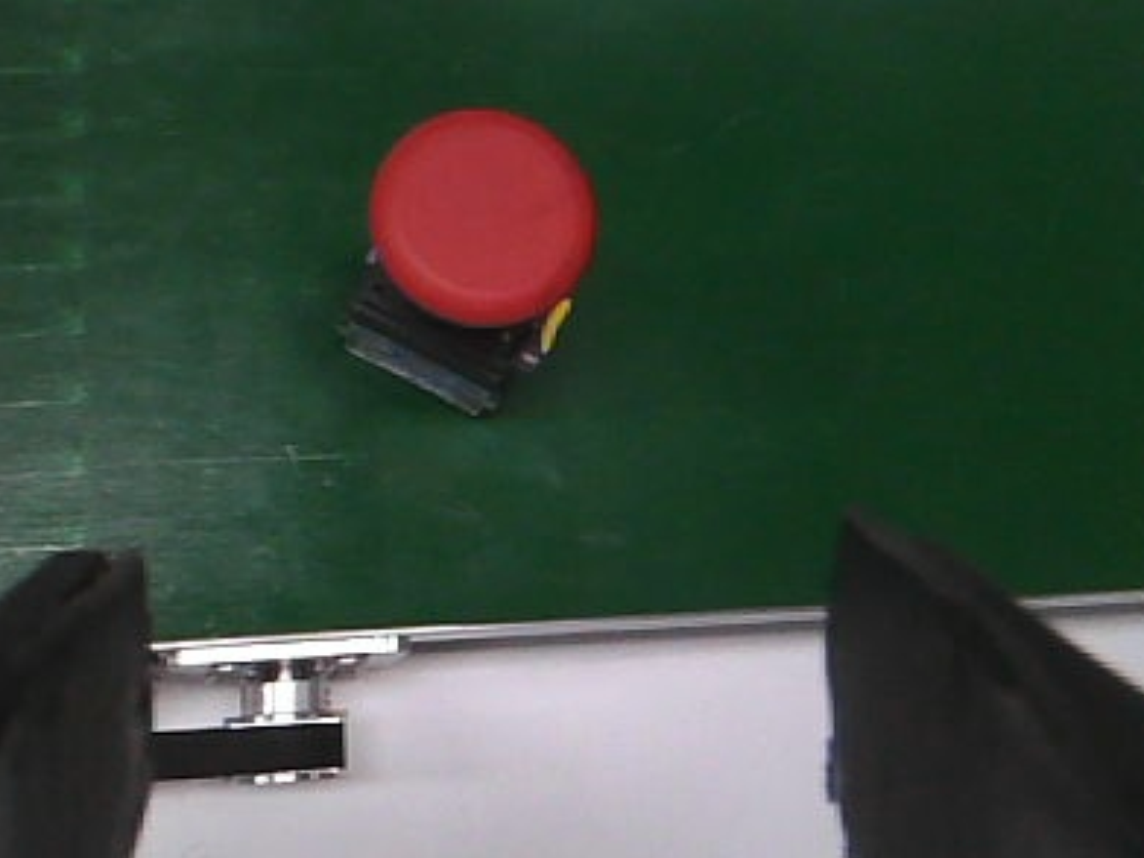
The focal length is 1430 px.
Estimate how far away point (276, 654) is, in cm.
28.9
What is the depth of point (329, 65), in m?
0.324
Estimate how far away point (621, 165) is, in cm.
32.6
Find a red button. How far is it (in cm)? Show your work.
Position in the image: (481, 203)
Opposite edges: (370, 218), (595, 218)
Apparent size = 595 − 370 = 225 px
Real size ≈ 3.9 cm
Depth = focal length × real size ÷ apparent size = 1430 × 3.9 ÷ 225 = 24.8 cm
